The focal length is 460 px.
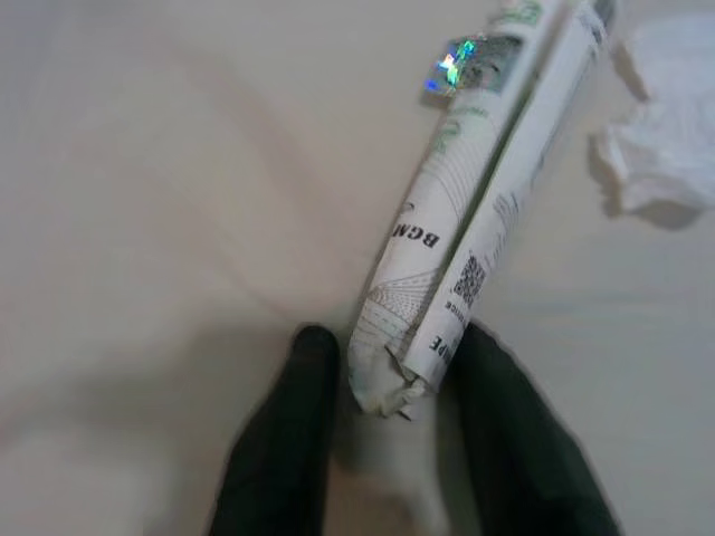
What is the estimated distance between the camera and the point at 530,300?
10.5 centimetres

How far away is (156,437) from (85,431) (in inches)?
0.73

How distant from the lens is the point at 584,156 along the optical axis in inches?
4.39

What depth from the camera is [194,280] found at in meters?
0.116

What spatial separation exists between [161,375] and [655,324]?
0.376ft

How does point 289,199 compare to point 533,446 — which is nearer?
point 533,446

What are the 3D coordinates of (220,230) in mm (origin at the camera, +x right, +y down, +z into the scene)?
(-36, -10, 120)

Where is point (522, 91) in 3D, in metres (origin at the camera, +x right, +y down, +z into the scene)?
(0.037, -0.040, 0.103)

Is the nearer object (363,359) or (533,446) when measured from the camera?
(533,446)

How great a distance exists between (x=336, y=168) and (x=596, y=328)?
0.240ft

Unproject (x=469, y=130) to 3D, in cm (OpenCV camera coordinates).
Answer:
(2.4, -3.1, 10.1)

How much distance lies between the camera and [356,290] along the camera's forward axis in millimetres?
109

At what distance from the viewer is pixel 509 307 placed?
0.345 feet

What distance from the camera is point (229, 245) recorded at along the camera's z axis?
0.118 meters

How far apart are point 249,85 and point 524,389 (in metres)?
0.110

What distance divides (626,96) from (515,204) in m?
0.044

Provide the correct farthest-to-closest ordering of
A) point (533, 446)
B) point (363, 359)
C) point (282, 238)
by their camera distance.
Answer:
point (282, 238)
point (363, 359)
point (533, 446)

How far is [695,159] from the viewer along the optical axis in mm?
103

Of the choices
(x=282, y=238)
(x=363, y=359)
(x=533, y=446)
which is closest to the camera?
(x=533, y=446)

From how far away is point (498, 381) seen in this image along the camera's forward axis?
7.6 centimetres

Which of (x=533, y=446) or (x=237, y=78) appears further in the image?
(x=237, y=78)

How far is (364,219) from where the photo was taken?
114mm

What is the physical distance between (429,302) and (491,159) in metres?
0.035
